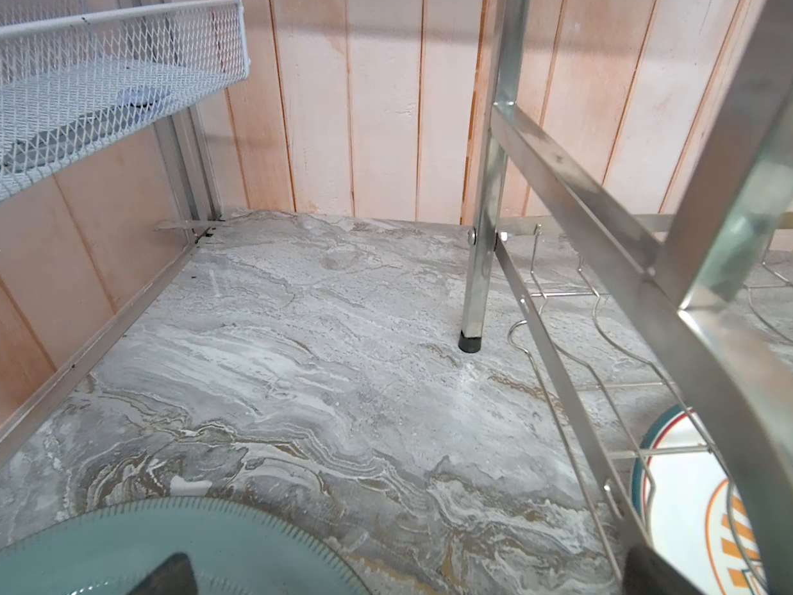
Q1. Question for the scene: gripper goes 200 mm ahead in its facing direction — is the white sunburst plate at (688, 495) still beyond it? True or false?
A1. false

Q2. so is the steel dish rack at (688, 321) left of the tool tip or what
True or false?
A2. false

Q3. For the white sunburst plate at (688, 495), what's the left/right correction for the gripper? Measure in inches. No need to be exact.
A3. The off-center distance of the white sunburst plate at (688, 495) from the gripper centerline is 6 in to the right.

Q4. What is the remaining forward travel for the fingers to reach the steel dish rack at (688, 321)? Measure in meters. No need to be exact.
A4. The approach-axis offset between the TCP and the steel dish rack at (688, 321) is 0.01 m.

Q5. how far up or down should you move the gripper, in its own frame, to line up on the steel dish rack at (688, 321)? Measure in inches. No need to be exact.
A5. For the arm to point straight at the steel dish rack at (688, 321), its up/down shift in the tool frame is 2 in up.

